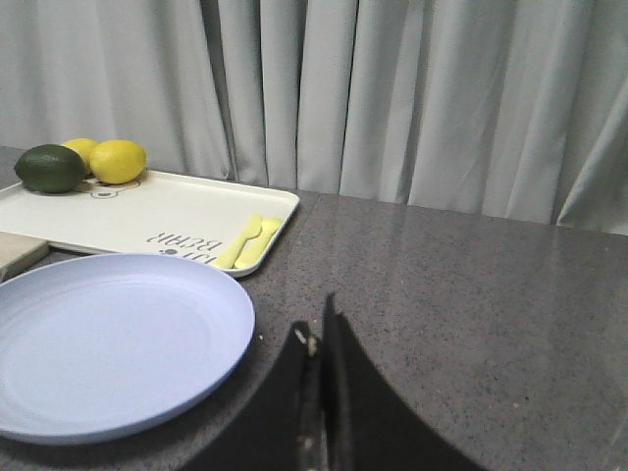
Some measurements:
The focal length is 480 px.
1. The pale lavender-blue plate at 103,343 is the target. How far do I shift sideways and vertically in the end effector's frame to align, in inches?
6.9 in to the left, then 6.3 in down.
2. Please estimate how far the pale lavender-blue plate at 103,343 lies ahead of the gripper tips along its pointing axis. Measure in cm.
24.0 cm.
